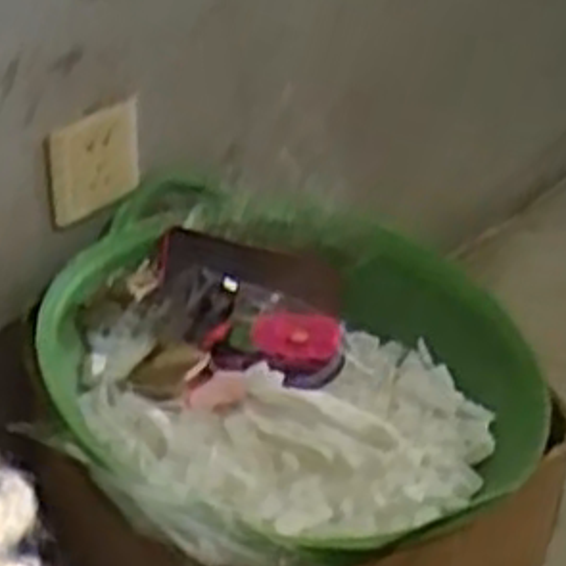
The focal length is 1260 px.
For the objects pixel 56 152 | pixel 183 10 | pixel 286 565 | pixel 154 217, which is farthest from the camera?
pixel 154 217

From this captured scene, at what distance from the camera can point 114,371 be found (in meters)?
1.001

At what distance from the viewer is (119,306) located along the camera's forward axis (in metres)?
1.020

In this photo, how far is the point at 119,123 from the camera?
0.989 metres

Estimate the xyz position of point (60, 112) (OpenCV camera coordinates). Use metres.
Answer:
(-0.168, -0.128, 0.961)

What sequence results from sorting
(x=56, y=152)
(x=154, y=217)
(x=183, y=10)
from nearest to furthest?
1. (x=183, y=10)
2. (x=56, y=152)
3. (x=154, y=217)

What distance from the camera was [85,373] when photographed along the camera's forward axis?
0.992 metres

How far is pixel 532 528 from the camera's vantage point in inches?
37.77

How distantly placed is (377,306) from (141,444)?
268 millimetres

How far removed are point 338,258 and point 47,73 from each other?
0.302m

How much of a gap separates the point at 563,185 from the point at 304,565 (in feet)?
3.167

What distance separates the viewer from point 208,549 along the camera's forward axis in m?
0.764

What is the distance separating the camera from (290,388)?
947mm

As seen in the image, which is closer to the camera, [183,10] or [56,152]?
[183,10]

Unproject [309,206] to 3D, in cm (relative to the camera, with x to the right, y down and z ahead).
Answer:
(2.3, -6.6, 109.0)

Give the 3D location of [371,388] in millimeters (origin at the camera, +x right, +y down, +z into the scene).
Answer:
(71, 85, 1010)

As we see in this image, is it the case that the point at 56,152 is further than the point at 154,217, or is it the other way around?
the point at 154,217

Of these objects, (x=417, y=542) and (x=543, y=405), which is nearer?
(x=417, y=542)

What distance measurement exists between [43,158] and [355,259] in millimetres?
285

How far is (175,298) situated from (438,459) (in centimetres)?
24.4

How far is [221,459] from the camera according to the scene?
0.908 meters

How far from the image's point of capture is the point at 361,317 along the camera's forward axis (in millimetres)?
1097

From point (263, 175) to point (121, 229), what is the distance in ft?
0.443
